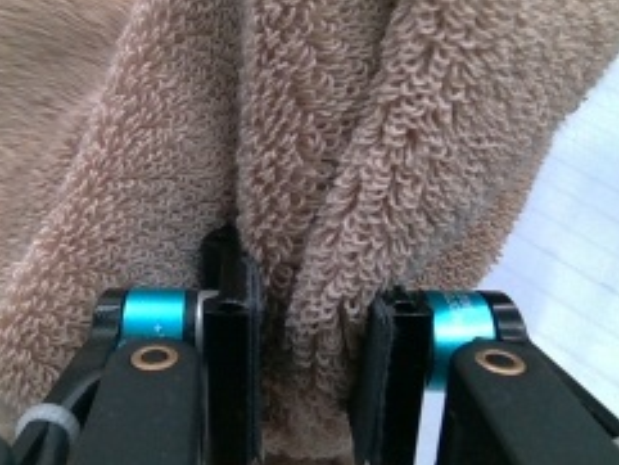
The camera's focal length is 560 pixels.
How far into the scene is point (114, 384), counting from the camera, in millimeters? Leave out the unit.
64

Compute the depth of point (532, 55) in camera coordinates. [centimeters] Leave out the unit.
9

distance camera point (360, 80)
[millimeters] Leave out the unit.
91

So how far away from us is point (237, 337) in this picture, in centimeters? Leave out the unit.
8

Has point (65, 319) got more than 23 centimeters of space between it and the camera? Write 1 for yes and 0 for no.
0

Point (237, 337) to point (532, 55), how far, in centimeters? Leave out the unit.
6

